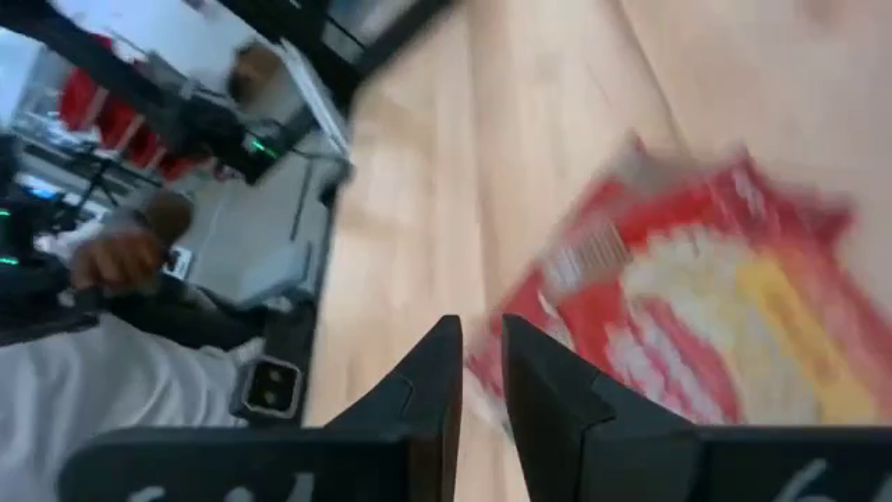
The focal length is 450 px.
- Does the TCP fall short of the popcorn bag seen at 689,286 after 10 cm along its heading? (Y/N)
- N
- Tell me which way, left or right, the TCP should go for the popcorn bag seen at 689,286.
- I'd say right.
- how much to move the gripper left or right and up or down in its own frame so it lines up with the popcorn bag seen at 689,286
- It's 9.2 cm right and 2.3 cm down in the gripper's frame.
